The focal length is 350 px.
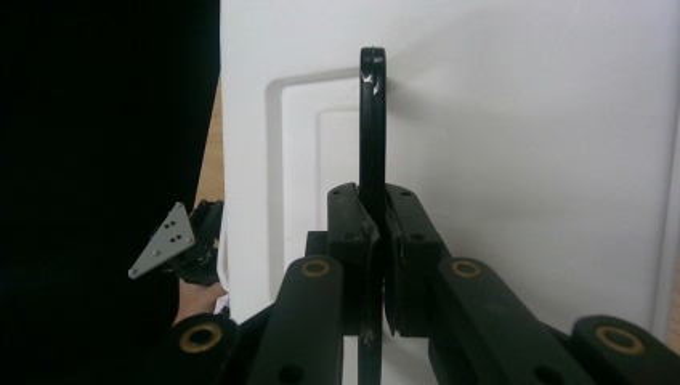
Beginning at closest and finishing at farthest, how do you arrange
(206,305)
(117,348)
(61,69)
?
(206,305)
(61,69)
(117,348)

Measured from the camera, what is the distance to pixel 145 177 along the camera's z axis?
1.100 m

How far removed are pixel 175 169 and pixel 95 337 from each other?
0.584m

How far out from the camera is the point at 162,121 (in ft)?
3.609

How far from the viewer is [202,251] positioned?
0.405m

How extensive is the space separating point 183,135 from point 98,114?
9.39 inches

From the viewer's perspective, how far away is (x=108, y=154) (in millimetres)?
1024

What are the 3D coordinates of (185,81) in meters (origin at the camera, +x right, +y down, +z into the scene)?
(-0.497, -0.358, 1.120)

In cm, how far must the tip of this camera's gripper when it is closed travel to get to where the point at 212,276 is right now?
35.8

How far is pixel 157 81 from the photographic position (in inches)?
42.04

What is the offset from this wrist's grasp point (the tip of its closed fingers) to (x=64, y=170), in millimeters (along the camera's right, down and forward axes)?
(-772, -66, 849)

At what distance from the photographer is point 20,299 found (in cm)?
94.0

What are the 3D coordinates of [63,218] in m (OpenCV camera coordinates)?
(-0.780, 0.076, 0.977)

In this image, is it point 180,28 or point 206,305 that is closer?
point 206,305

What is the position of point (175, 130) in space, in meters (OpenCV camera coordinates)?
(-0.533, -0.200, 1.131)

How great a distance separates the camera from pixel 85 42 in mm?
936

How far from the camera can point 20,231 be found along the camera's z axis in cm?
91.7

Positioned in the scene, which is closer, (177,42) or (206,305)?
(206,305)

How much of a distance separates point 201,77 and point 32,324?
870mm

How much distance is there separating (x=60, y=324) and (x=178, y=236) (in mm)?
962

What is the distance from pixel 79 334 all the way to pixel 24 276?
244 mm

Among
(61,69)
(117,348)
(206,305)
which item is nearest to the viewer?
(206,305)

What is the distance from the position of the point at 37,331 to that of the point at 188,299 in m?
0.885

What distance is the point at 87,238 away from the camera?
3.365 feet

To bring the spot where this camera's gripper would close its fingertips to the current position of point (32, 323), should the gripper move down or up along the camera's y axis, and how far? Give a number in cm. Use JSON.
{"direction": "down", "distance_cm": 36.1}

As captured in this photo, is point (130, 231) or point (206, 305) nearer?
point (206, 305)
